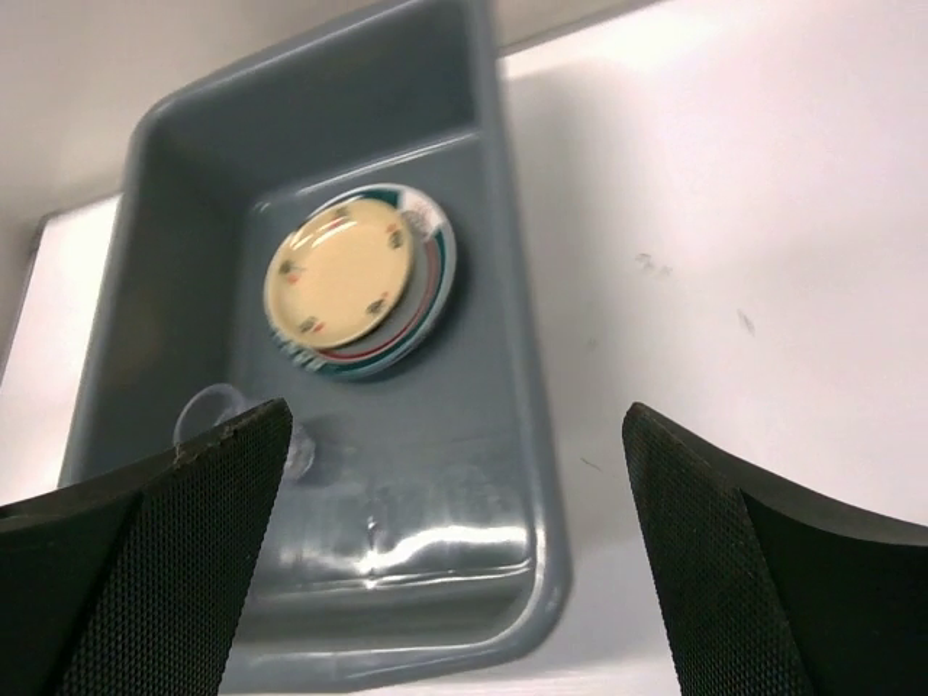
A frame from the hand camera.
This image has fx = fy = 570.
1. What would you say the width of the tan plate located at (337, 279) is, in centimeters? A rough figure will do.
16 centimeters
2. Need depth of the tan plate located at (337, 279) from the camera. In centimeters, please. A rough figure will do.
55 centimeters
